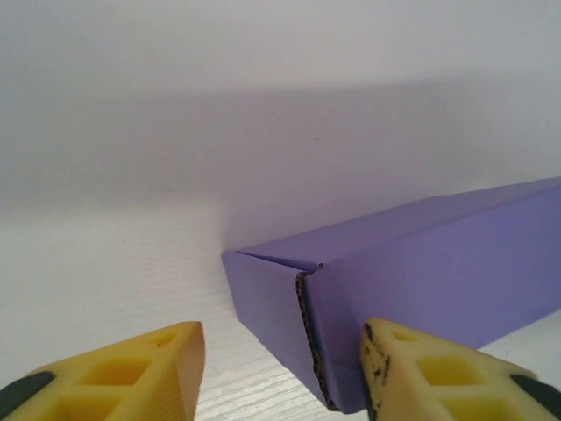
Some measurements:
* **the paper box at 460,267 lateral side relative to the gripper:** Right.
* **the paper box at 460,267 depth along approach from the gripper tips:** 26 mm.
